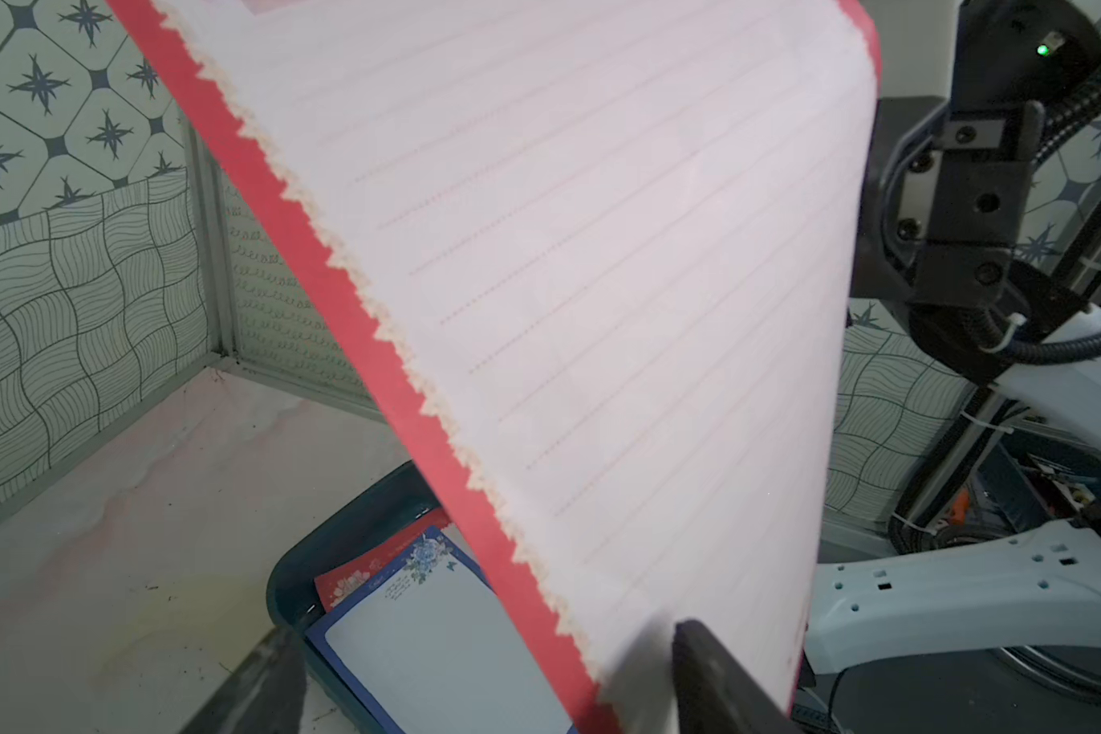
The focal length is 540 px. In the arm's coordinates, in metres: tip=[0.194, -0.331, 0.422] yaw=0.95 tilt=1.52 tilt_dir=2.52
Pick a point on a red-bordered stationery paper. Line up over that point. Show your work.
Red-bordered stationery paper: at (526, 98)
Spot straight below the gripper: (487, 654)
Error right in the image ≈ -0.001 m
Error up in the image ≈ 0.045 m
Image right, in the arm's axes = (cos(yaw), sin(yaw)) = (cos(0.95), sin(0.95)) = (0.582, 0.813)
Image up, in the arm's axes = (-sin(yaw), cos(yaw)) = (-0.813, 0.582)
Move = error right * image right + error up * image up = -0.001 * (0.582, 0.813) + 0.045 * (-0.813, 0.582) = (-0.037, 0.025) m
Goal = tip + move = (0.194, -0.331) + (-0.037, 0.025) = (0.157, -0.306) m
Length of the move = sqrt((-0.037)^2 + 0.025^2) = 0.045 m
Lined up to begin with (within 0.02 m)? 0.045 >= 0.02, so no
